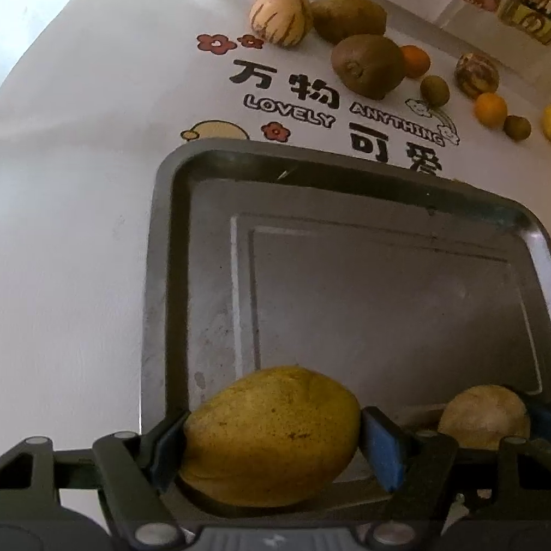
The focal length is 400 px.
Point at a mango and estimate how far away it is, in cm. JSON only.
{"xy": [272, 434], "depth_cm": 12.2}
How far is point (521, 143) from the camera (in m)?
0.34
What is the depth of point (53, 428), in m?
0.16
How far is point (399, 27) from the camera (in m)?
0.34
